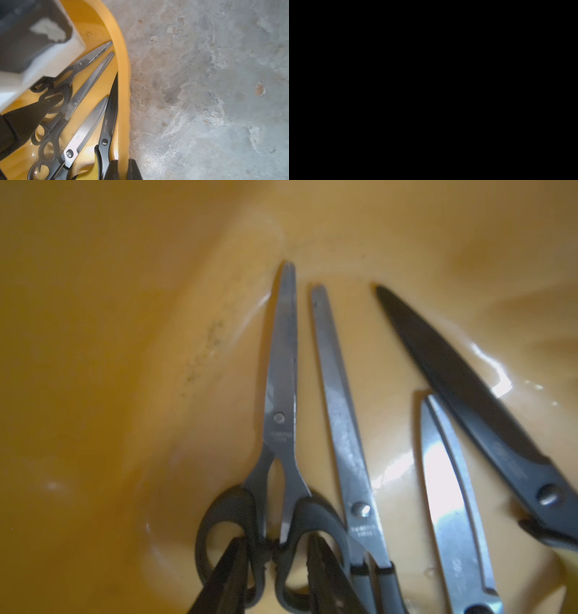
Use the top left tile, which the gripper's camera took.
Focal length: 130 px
From the viewpoint of this photo, pixel 51,161 is 15 cm away.
In this image, the depth of pixel 241,133 is roughly 15 cm.
From pixel 51,161 to pixel 241,133 it is 21 cm.
In camera coordinates, pixel 100,172 has a depth of 14 cm.
The direct distance between pixel 148,63 and pixel 230,92 works out to 8 cm.
